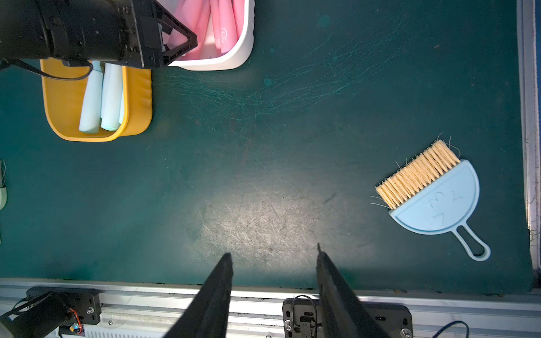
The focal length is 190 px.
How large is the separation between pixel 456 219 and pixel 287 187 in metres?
0.24

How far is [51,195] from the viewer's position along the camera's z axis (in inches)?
16.41

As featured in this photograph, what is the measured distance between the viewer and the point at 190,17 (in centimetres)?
29.9

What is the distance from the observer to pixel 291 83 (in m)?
0.30

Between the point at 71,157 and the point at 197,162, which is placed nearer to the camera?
the point at 197,162

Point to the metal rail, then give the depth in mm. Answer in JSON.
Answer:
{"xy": [146, 289], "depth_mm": 390}

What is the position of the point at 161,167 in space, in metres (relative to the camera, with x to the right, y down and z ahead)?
(-0.205, 0.013, 0.357)

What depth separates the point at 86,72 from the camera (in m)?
0.36

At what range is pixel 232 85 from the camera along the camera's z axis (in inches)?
12.58

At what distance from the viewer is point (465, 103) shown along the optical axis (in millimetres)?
260

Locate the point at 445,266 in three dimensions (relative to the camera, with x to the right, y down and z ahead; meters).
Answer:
(0.259, 0.147, 0.281)

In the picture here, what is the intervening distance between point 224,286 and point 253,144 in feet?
0.83

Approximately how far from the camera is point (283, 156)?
1.029 ft

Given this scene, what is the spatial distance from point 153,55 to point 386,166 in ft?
1.09

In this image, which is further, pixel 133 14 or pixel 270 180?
pixel 270 180

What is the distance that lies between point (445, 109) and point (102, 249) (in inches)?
26.16

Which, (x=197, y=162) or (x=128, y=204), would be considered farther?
(x=128, y=204)

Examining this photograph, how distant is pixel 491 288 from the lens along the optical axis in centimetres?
27.3
